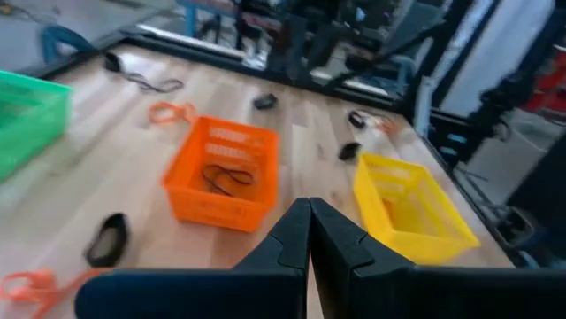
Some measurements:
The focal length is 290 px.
Straight-line range from the fingertips to the green basket at column 34, row 98: 42.1 centimetres.
Horizontally, the orange basket at column 226, row 145 is offset from the gripper to the left.
Looking down the gripper's axis, the fingertips are behind the orange basket at column 226, row 145 by 29.0 centimetres.
The arm's lateral step to align the jaws with the yellow basket at column 413, row 221 is 17.2 centimetres to the right.
The camera is separated from the yellow basket at column 413, row 221 by 40.7 centimetres.
